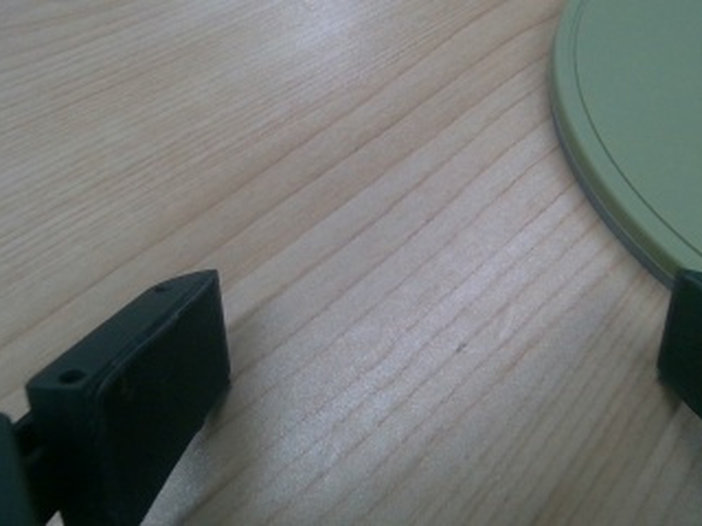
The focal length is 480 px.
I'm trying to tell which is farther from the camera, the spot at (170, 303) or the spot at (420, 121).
the spot at (420, 121)
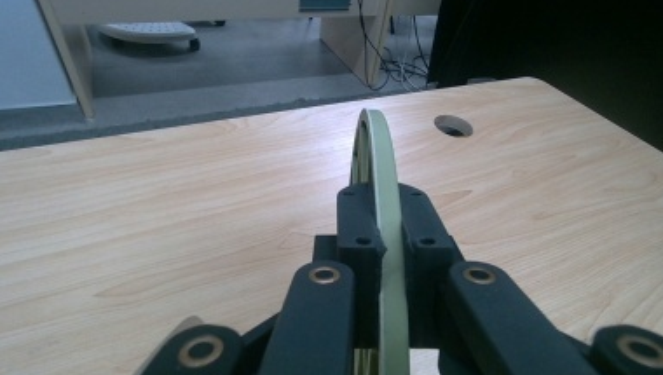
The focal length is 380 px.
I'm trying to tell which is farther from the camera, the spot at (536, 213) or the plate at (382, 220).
the spot at (536, 213)
